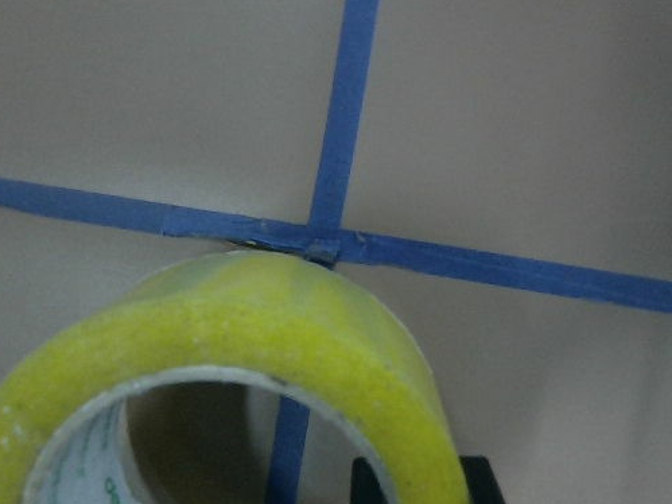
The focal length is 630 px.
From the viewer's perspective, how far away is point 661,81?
0.186m

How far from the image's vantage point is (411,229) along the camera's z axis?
19.6 centimetres

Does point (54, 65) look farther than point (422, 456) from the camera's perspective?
Yes

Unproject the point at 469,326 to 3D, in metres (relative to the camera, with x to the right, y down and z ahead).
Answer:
(0.042, 0.024, 0.197)

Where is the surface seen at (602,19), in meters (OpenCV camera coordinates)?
(0.080, -0.070, 0.186)

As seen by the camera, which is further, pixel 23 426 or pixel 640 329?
pixel 640 329

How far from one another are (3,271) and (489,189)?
157 millimetres

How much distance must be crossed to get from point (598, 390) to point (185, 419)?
133 mm

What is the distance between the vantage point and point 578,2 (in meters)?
0.186

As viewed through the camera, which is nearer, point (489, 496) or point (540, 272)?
point (489, 496)

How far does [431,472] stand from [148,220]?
0.407 feet

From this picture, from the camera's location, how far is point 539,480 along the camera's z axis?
19.8 centimetres

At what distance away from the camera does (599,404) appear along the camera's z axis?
0.639 feet

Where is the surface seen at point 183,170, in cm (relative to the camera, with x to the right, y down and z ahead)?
(-4.8, -2.5, 20.0)

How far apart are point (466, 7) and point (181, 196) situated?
0.105m

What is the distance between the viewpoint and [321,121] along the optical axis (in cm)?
19.5

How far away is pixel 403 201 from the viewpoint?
196 mm

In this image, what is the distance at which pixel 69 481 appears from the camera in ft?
0.475

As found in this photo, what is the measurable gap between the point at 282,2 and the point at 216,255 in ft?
0.261

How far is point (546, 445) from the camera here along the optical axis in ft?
0.646

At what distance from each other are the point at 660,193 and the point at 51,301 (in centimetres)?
19.5
